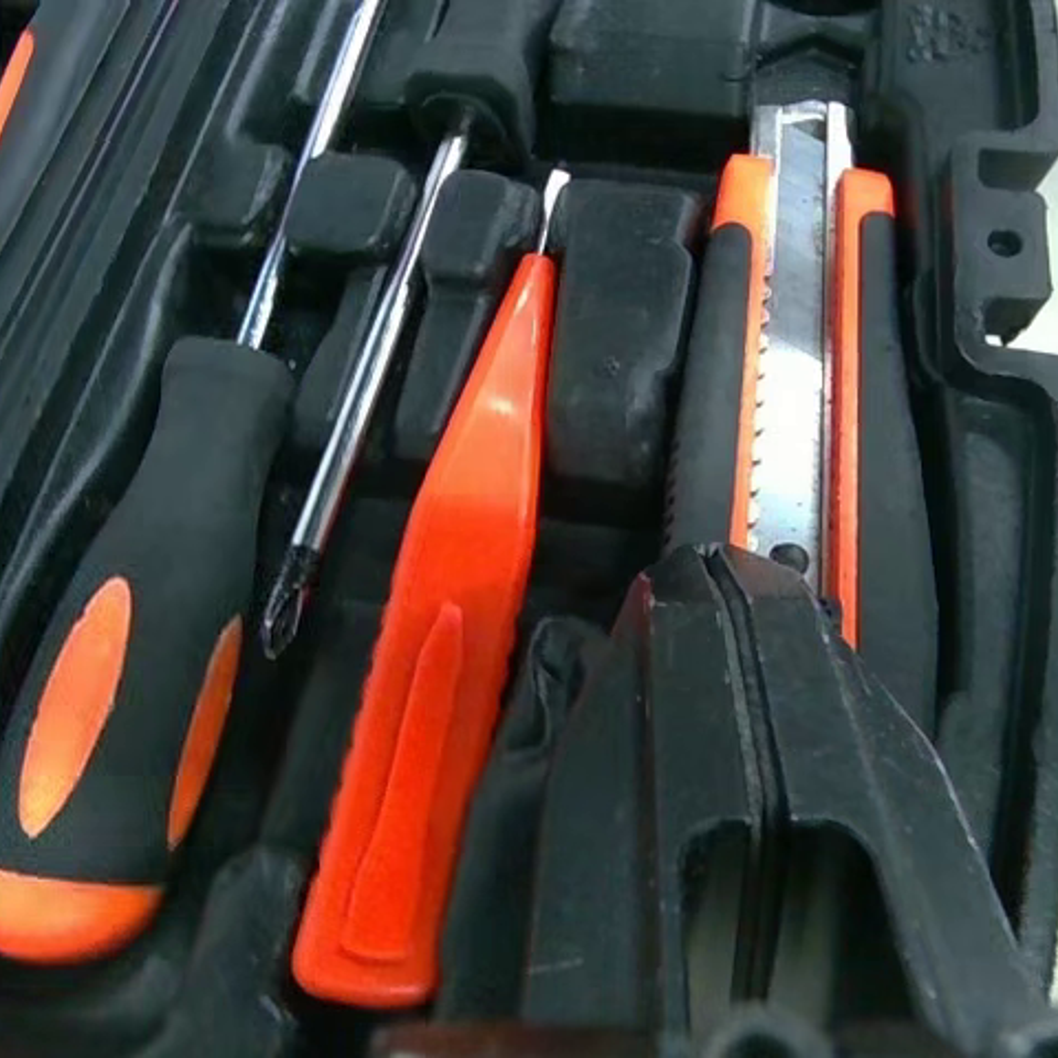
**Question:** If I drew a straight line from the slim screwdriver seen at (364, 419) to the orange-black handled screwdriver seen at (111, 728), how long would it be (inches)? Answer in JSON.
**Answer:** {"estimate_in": 2.0}

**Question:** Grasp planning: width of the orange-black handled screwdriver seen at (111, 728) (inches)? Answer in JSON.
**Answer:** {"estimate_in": 0.9}

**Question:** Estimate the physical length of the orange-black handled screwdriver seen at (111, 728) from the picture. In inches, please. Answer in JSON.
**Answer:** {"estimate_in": 4.2}

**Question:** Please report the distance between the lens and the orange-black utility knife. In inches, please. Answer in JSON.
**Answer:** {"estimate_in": 5.0}

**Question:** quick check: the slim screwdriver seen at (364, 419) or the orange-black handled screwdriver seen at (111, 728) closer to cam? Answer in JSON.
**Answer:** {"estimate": "orange-black handled screwdriver"}

